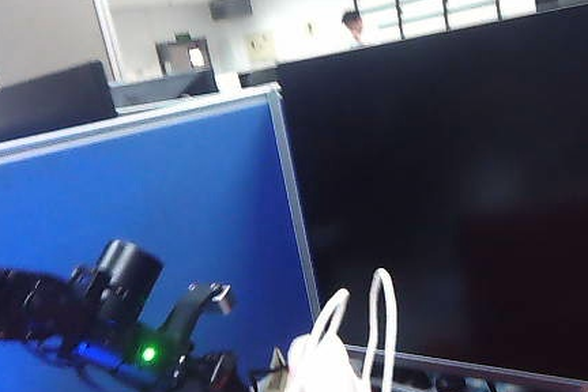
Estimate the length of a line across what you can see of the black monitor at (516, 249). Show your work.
True size ≈ 35.4 cm
Edges: (516, 19), (516, 381)
Size in the image = 381 - 19 = 362 px
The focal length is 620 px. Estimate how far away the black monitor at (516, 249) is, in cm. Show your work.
Depth = focal length × true size / size in the image = 620 × 35.4 / 362 = 60.6 cm
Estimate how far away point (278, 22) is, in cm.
702.0
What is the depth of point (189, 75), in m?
1.470
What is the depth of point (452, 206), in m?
0.618
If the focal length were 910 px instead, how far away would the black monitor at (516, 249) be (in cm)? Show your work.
Depth = focal length × true size / size in the image = 910 × 35.4 / 362 = 89.0 cm
